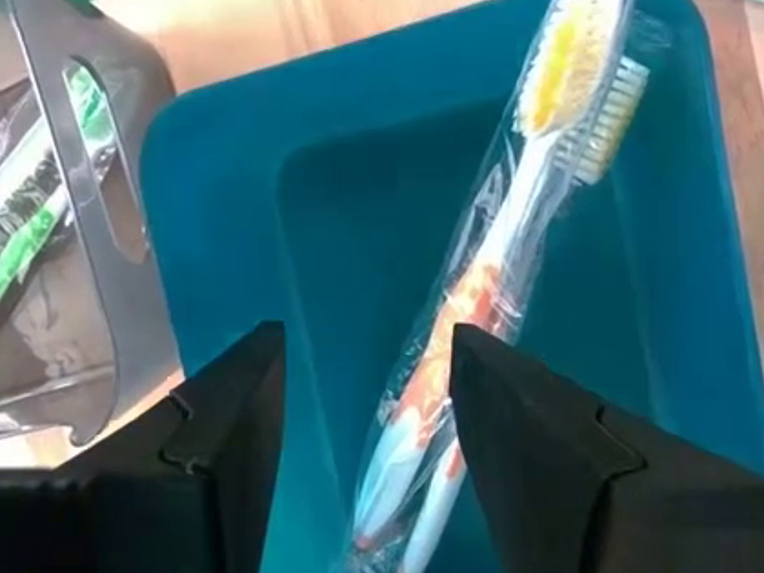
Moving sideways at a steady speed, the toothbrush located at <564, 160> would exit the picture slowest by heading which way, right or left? Left.
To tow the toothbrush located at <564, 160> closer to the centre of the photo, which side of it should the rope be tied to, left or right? Left.
